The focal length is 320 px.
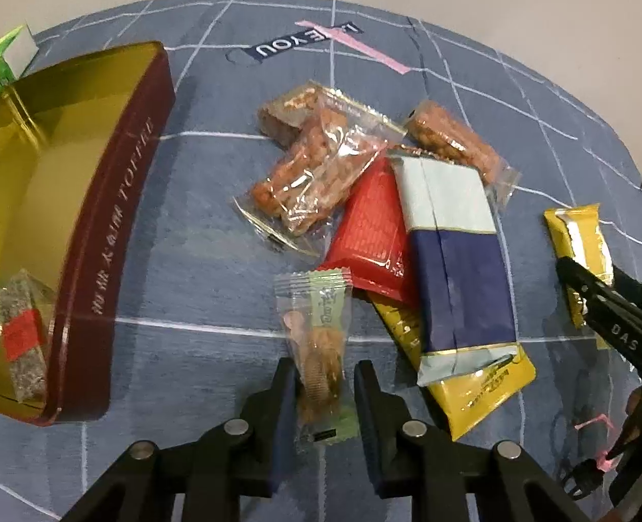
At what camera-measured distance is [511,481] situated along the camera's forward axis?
4.8 centimetres

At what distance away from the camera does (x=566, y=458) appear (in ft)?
0.449

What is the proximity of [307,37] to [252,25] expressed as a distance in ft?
0.205

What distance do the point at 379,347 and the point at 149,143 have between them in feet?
0.595

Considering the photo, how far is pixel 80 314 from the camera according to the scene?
0.103 m

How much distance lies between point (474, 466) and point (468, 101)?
0.305m

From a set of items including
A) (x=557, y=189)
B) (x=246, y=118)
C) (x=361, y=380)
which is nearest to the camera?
(x=361, y=380)

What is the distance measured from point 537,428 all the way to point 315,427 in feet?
0.499

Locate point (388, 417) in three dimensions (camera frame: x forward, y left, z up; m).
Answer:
(0.079, -0.019, -0.044)

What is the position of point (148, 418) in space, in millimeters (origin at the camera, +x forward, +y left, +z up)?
(120, 83, -74)

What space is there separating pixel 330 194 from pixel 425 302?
73mm

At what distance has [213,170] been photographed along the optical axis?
0.581 ft

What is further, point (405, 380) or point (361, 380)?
point (405, 380)

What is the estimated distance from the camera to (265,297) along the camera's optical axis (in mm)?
153

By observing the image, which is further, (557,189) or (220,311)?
(557,189)

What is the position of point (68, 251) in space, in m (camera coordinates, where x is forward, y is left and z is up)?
(0.096, 0.101, 0.006)

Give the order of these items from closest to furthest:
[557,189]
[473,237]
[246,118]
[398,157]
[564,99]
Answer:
[473,237]
[398,157]
[246,118]
[557,189]
[564,99]

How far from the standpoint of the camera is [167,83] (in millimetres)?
176

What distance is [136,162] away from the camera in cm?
15.2

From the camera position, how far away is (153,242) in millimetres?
154

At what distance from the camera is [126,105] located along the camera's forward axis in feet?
0.419

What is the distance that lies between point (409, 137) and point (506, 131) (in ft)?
0.412
